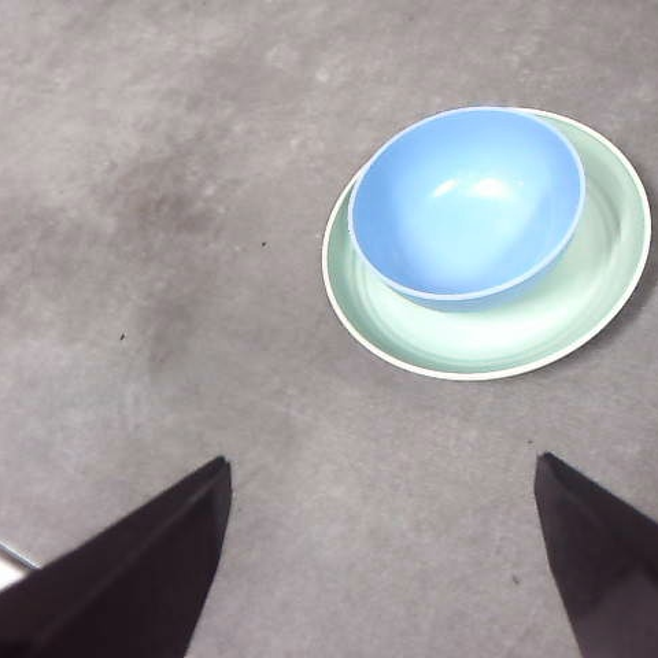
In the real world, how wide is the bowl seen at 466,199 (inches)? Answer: Something like 5.2 inches.
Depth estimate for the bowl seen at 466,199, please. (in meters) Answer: About 0.430 meters from the camera.
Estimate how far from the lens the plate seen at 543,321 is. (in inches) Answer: The depth is 14.6 inches.
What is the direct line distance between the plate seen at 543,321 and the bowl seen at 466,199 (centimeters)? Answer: Somewhere around 11.1 centimeters.
